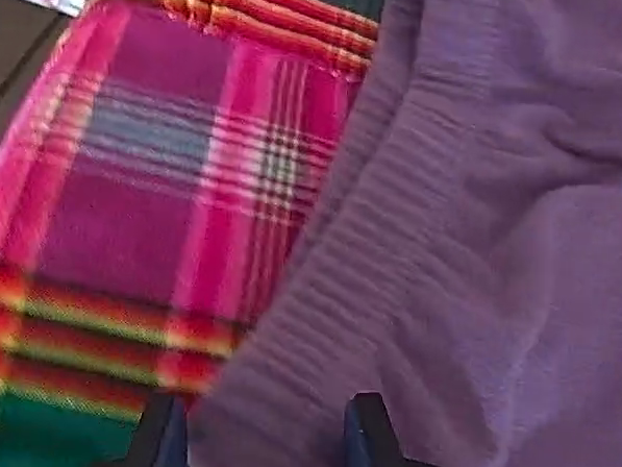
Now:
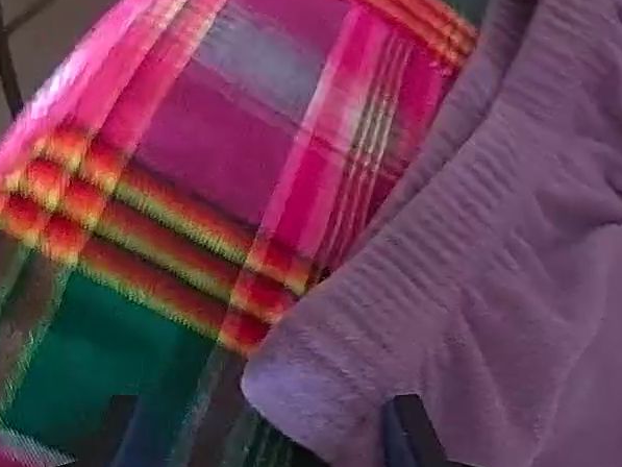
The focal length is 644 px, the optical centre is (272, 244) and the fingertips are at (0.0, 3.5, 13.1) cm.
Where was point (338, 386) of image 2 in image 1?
[268, 449]
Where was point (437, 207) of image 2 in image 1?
[350, 234]
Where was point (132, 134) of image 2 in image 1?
[31, 248]
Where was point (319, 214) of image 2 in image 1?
[233, 270]
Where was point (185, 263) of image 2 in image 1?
[106, 358]
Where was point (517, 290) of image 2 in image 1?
[451, 299]
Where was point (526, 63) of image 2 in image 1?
[430, 45]
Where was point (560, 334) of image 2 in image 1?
[502, 334]
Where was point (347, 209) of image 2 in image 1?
[262, 257]
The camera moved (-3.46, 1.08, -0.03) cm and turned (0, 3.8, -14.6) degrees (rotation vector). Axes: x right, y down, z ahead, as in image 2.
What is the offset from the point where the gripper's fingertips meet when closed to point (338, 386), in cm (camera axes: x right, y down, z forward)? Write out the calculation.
Match in image 1: (268, 449)
Lens distortion: small
Corrected for the turn = (268, 449) rotated by (0, -3.8, 14.6) degrees = (174, 437)
Parallax in x = 174 - 338 = -164 px
Pixels from centre = 174 - 272 = -98 px
Depth = (focal length * move right - pixels from centre * move ahead) / parallax = (644 * (-3.46) - (-98) * (-0.03)) / (-164) = (-2228.24 - 2.94) / (-164) = -2231.18 / (-164) = 13.6 cm
Right of the camera = (x - centre x) * depth / focal length = (338 - 272) * 13.6 / 644 = 1.4 cm
Down from the camera = (y - centre y) * depth / focal length = (386 - 244) * 13.6 / 644 = 3.0 cm
From the fingertips = (right, down, depth) - fingertips = (1.4, 3.0, 13.6) - (0.0, 3.5, 13.1) = (1.4, -0.5, 0.5) cm
Would closing now pinch that exact spot? maybe
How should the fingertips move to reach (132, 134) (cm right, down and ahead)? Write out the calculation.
Match in image 1: (31, 248)
Lens distortion: small
Corrected for the turn = (31, 248) rotated by (0, -3.8, 14.6) degrees = (-12, 180)
Parallax in x = -12 - 132 = -144 px
Pixels from centre = -12 - 272 = -284 px
Depth = (focal length * move right - pixels from centre * move ahead) / parallax = (644 * (-3.46) - (-284) * (-0.03)) / (-144) = (-2228.24 - 8.52) / (-144) = -2236.76 / (-144) = 15.5 cm
Right of the camera = (x - centre x) * depth / focal length = (132 - 272) * 15.5 / 644 = -3.4 cm
Down from the camera = (y - centre y) * depth / focal length = (134 - 244) * 15.5 / 644 = -2.6 cm
From the fingertips = (right, down, depth) - fingertips = (-3.4, -2.6, 15.5) - (0.0, 3.5, 13.1) = (-3.4, -6.1, 2.4) cm
Would closing now pinch that exact spot? no
